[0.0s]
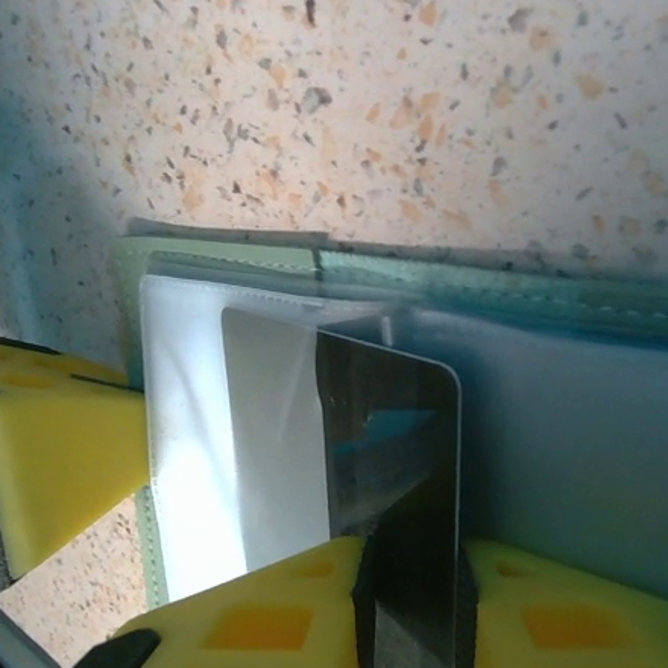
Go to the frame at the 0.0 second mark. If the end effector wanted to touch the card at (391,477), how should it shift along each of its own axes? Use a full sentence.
Your fingertips get to the card at (391,477) if you move the hand 4 millimeters left, 14 millimeters up and 4 millimeters forward.
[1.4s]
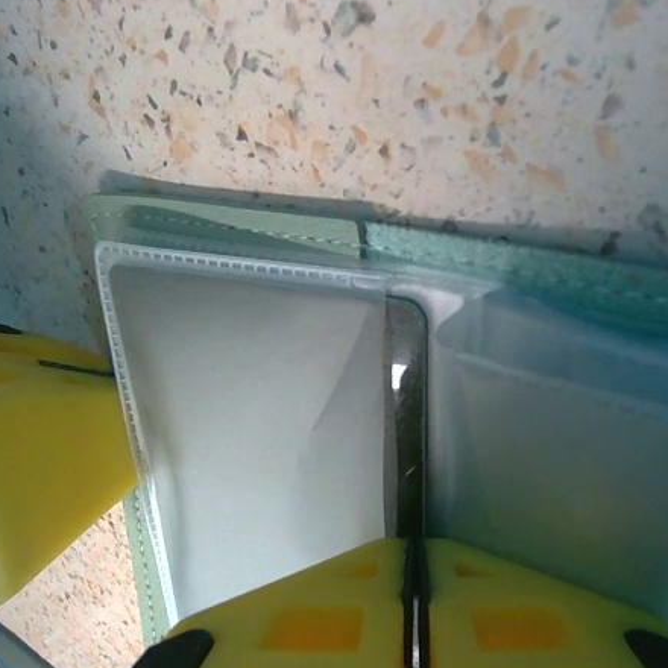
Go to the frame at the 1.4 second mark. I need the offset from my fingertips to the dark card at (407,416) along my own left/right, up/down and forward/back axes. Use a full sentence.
To touch the dark card at (407,416), the robot must shift its gripper 1 millimeter left, 27 millimeters up and 2 millimeters forward.
